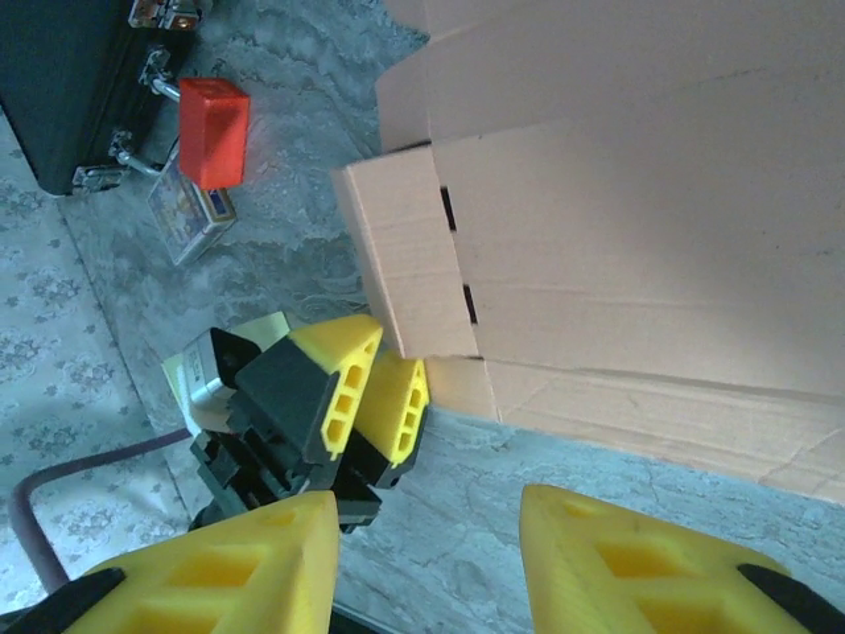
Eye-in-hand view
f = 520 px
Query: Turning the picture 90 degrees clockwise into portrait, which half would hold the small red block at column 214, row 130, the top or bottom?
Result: top
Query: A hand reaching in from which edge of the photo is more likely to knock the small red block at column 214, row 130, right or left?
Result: left
